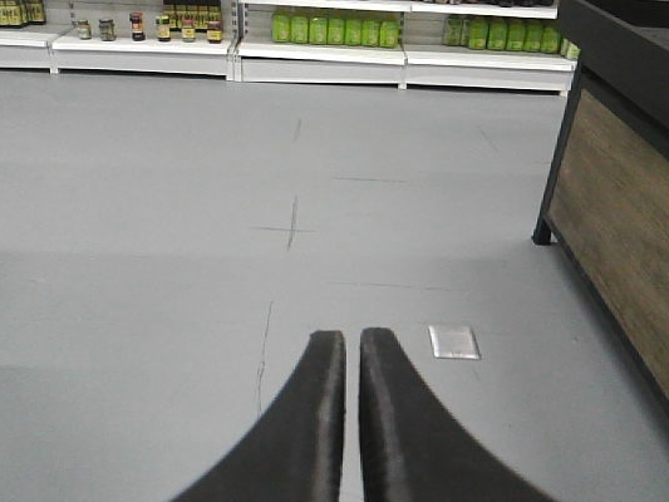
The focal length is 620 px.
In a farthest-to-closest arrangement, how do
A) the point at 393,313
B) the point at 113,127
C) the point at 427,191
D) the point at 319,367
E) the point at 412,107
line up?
the point at 412,107 > the point at 113,127 > the point at 427,191 > the point at 393,313 > the point at 319,367

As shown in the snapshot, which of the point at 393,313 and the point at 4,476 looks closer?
the point at 4,476

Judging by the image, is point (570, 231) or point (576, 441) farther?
point (570, 231)

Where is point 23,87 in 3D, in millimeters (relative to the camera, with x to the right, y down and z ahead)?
(-1533, -811, 3089)

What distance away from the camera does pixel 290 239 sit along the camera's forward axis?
198.2 centimetres

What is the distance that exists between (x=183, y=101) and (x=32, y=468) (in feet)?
7.08

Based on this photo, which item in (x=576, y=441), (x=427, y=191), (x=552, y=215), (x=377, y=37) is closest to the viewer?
(x=576, y=441)

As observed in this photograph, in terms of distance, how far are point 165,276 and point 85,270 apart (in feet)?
0.74

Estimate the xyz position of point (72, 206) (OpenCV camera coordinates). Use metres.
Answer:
(-0.873, -0.150, 2.098)

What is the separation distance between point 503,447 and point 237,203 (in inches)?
48.55

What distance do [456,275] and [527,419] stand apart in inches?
21.93

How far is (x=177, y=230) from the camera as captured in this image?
1.99 meters

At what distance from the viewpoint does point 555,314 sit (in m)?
1.70

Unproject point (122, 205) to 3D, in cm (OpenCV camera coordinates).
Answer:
(-71.7, -15.6, 212.2)

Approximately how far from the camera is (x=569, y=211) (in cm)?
176.9

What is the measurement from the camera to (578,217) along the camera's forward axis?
1710 mm

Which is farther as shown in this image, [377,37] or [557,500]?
[377,37]

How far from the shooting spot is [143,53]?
3248 mm

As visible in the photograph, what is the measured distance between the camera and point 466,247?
198.2cm

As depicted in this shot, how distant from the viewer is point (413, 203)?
221.7 centimetres

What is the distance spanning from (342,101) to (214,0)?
0.96 metres

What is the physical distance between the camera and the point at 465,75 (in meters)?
3.33

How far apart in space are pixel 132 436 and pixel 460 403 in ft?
2.29
